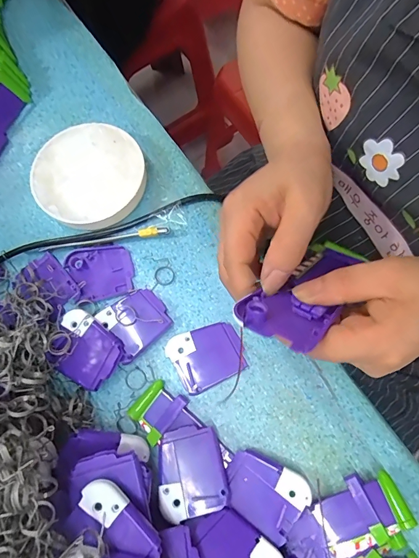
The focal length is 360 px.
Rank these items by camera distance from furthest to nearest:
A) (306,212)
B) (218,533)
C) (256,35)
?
(256,35) → (218,533) → (306,212)

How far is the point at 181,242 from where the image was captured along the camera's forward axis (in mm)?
351

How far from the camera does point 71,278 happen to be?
0.341 metres

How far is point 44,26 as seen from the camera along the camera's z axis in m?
0.432

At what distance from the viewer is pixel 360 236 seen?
0.332 metres

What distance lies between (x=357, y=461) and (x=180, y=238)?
0.800 ft

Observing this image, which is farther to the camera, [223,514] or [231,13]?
[231,13]

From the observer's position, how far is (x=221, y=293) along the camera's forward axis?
0.337 m

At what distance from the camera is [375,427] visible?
0.980ft

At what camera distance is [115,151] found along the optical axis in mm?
354

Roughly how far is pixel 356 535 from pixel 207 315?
0.199 metres

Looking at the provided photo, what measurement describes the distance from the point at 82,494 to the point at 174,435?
0.079 meters

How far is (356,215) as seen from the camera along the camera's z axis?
327mm

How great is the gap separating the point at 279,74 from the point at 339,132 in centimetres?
7.3

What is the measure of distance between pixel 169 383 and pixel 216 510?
10.2 centimetres

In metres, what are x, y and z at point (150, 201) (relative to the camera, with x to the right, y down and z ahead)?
(-0.059, -0.077, 0.362)

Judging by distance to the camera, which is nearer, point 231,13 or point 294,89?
point 294,89

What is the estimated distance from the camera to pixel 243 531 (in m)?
0.263

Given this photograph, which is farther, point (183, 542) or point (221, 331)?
point (221, 331)

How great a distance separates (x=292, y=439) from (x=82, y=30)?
49.0 centimetres

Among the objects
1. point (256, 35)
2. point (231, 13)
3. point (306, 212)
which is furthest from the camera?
point (231, 13)

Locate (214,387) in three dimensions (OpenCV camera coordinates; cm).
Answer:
(0.5, 9.4, 31.5)

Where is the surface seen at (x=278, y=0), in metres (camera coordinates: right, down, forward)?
(0.060, -0.242, 0.316)
